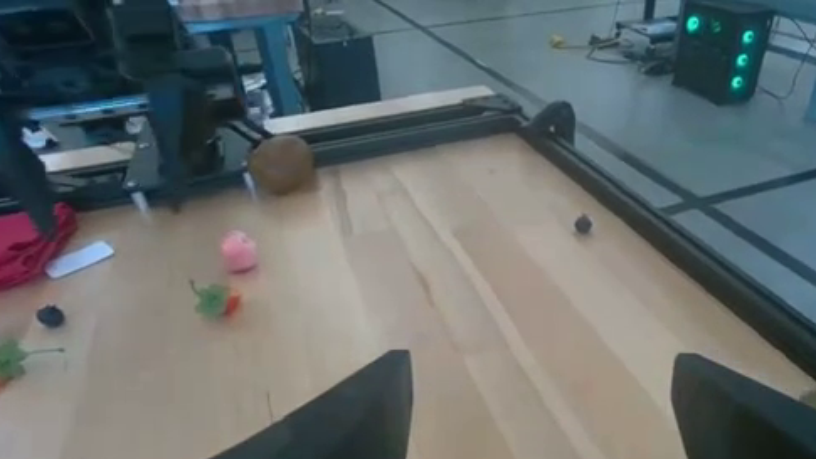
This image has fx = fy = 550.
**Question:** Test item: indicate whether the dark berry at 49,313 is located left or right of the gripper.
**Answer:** Left.

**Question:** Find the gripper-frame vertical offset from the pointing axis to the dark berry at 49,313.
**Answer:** Down: 95 mm.

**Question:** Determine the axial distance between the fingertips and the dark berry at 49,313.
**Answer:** Roughly 277 mm.

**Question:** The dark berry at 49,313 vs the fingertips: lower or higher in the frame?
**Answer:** Higher.

